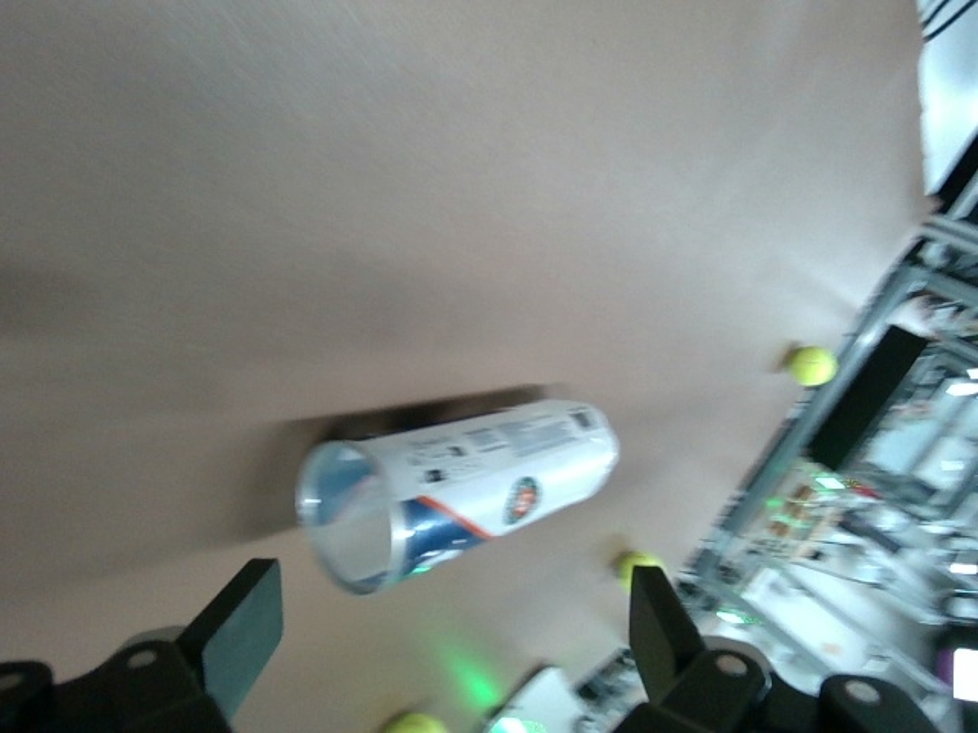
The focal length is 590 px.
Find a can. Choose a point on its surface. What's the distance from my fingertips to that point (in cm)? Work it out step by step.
Where the fingertips would meet: at (456, 596), depth ~ 16.4 cm
Can: at (457, 490), depth ~ 29.0 cm
Forward = object depth - fingertip depth = 29.0 - 16.4 = 12.6 cm
Right of the fingertips ~ -0.7 cm
Down from the fingertips ~ -0.5 cm
Total distance = sqrt(forward**2 + right**2 + down**2) = sqrt(12.6**2 + (-0.7)**2 + (-0.5)**2) = 12.6 cm
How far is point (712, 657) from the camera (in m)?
0.108
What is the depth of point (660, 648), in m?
0.122
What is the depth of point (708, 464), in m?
1.012
